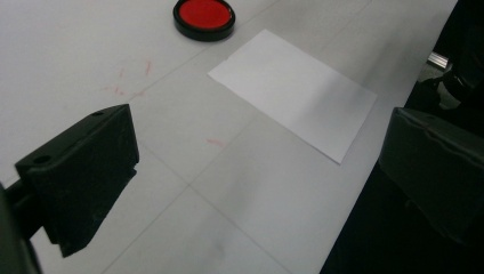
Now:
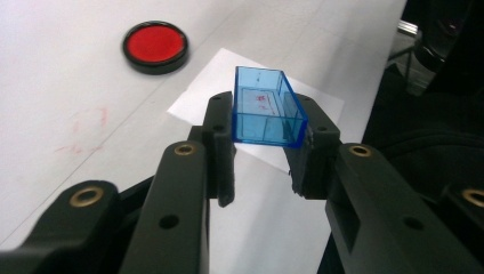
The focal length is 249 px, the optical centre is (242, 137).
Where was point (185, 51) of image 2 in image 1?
[231, 25]
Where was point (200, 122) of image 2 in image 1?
[237, 89]
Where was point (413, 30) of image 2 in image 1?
[442, 63]
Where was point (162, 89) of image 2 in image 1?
[205, 54]
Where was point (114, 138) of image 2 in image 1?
[155, 88]
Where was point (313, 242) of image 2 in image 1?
[333, 215]
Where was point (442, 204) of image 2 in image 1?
on the gripper
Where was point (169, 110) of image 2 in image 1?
[209, 73]
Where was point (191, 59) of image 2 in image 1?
[234, 34]
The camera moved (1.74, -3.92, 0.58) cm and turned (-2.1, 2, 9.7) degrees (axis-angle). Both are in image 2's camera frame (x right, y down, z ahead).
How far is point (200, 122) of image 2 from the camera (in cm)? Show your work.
In image 1: (237, 89)
Lens distortion: small
With the camera's turn undone = (237, 89) rotated by (2.1, -2, -9.7) degrees = (219, 82)
Disparity in y = 82 - 122 = -40 px
Pixels from centre = 82 - 137 = -55 px
Depth = (focal length * move down - pixels from centre * move ahead) / disparity = (249 * (-3.92) - (-55) * 0.58) / (-40) = (-976.08 - (-31.9)) / (-40) = -944.18 / (-40) = 23.6 cm
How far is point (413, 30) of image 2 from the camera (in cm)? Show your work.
In image 1: (442, 63)
Lens distortion: small
With the camera's turn undone = (442, 63) rotated by (2.1, -2, -9.7) degrees = (415, 23)
Disparity in y = 23 - 30 = -7 px, too small to triangulate
Depth ~ 126.2 cm
